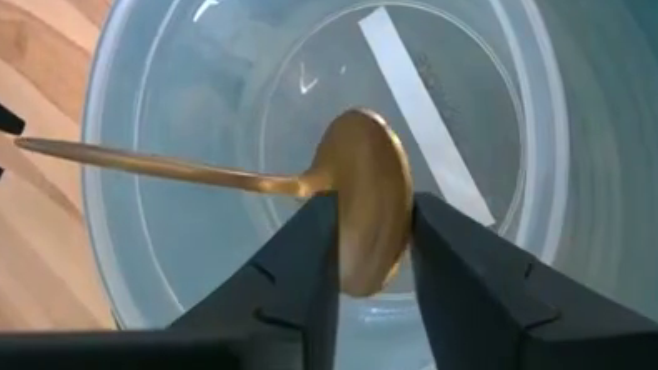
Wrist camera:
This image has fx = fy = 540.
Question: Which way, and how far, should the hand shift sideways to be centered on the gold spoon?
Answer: Left: 5 millimetres.

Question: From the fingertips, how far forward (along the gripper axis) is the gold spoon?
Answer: 11 millimetres.

